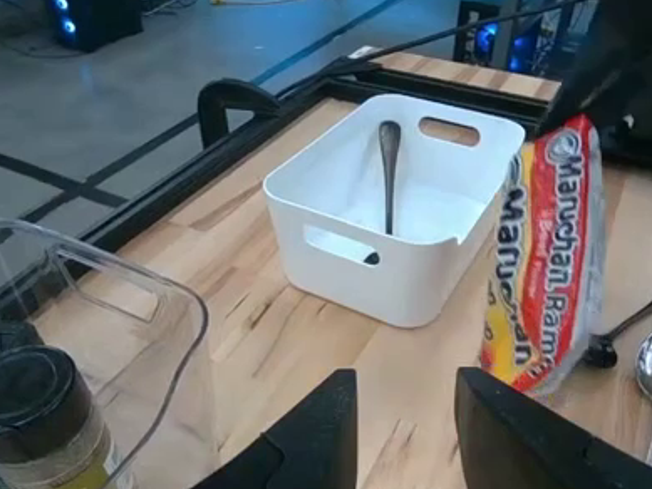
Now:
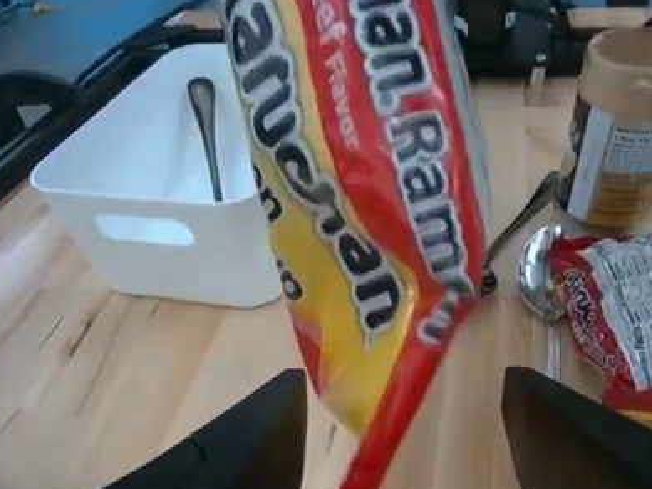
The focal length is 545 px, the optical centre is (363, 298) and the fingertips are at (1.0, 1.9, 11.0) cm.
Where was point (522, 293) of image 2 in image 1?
[637, 376]
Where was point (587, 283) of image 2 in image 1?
out of view
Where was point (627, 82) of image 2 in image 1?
out of view
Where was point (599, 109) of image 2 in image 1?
out of view
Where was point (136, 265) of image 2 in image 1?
[321, 270]
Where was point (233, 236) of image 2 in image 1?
[401, 268]
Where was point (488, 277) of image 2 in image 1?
[609, 353]
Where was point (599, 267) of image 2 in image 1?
out of view
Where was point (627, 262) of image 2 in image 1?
out of view
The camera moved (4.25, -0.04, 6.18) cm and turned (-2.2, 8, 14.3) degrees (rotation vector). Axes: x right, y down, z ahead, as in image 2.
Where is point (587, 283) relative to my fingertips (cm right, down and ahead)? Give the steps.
In image 1: out of view, so can't triangulate
Estimated depth ~ 28.0 cm
Right of the camera = (x - centre x) * depth / focal length = (587 - 363) * 28.0 / 545 = 11.5 cm
Down from the camera = (y - centre y) * depth / focal length = (283 - 298) * 28.0 / 545 = -0.8 cm
Offset = (right, down, depth) - fingertips = (11.5, -0.8, 28.0) - (1.0, 1.9, 11.0) = (10.5, -2.7, 17.0) cm
Would closing now pinch that exact spot? no
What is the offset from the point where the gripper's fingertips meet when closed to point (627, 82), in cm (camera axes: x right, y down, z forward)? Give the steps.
In image 1: out of view, so can't triangulate
Estimated depth ~ 27.0 cm
Right of the camera ~ 13.2 cm
Down from the camera ~ -10.8 cm
Offset = (right, down, depth) - fingertips = (13.2, -10.8, 27.0) - (1.0, 1.9, 11.0) = (12.2, -12.7, 16.0) cm
Would closing now pinch that exact spot? no
